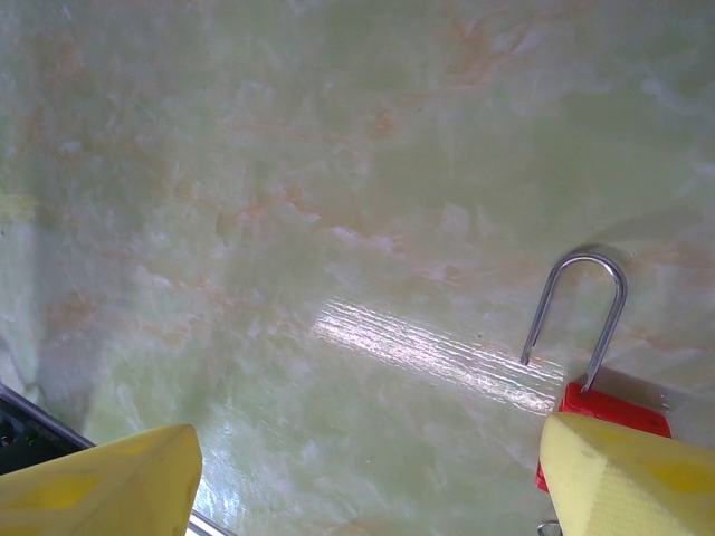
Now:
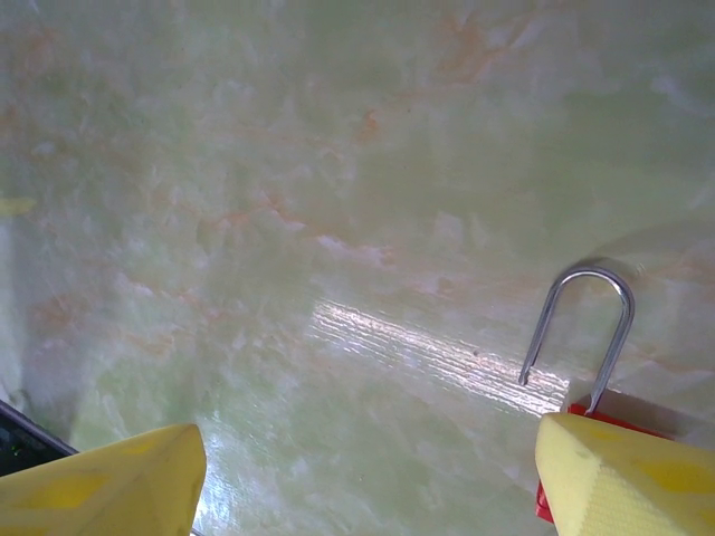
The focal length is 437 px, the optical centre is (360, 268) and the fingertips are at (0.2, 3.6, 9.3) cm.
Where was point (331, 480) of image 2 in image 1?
[340, 463]
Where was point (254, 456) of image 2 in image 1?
[265, 441]
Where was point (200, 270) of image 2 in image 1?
[218, 261]
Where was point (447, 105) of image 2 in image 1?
[455, 105]
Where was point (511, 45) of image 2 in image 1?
[513, 50]
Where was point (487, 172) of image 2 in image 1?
[492, 166]
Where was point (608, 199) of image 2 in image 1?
[603, 190]
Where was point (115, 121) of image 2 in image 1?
[141, 120]
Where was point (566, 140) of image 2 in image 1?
[564, 136]
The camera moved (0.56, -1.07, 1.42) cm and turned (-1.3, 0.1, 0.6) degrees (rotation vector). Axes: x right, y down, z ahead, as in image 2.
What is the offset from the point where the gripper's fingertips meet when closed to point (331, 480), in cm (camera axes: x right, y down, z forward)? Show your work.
Match in image 1: (340, 463)
Lens distortion: small
With the camera's turn undone = (340, 463) rotated by (1.3, -0.1, -0.6) degrees = (341, 451)
Shift in y = 451 - 480 = -29 px
Pixels from centre = 451 - 268 = 183 px
Depth = (focal length * move down - pixels from centre * move ahead) / shift = (437 * (-1.07) - 183 * 1.42) / (-29) = (-467.59 - 259.86) / (-29) = -727.45 / (-29) = 25.1 cm
Right of the camera = (x - centre x) * depth / focal length = (331 - 360) * 25.1 / 437 = -1.7 cm
Down from the camera = (y - centre y) * depth / focal length = (480 - 268) * 25.1 / 437 = 12.2 cm
Offset = (right, down, depth) - fingertips = (-1.7, 12.2, 25.1) - (0.2, 3.6, 9.3) = (-1.9, 8.6, 15.8) cm
If I closed now, would that point be between the fingertips? no
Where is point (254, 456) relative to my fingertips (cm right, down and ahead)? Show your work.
Match in image 1: (265, 441)
Lens distortion: small
With the camera's turn undone = (265, 441) rotated by (1.3, -0.1, -0.6) degrees = (267, 431)
Shift in y = 431 - 456 = -25 px
Pixels from centre = 431 - 268 = 163 px
Depth = (focal length * move down - pixels from centre * move ahead) / shift = (437 * (-1.07) - 163 * 1.42) / (-25) = (-467.59 - 231.46) / (-25) = -699.05 / (-25) = 28.0 cm
Right of the camera = (x - centre x) * depth / focal length = (254 - 360) * 28.0 / 437 = -6.8 cm
Down from the camera = (y - centre y) * depth / focal length = (456 - 268) * 28.0 / 437 = 12.0 cm
Offset = (right, down, depth) - fingertips = (-6.8, 12.0, 28.0) - (0.2, 3.6, 9.3) = (-7.0, 8.4, 18.7) cm
If I closed now, would that point be between the fingertips? no
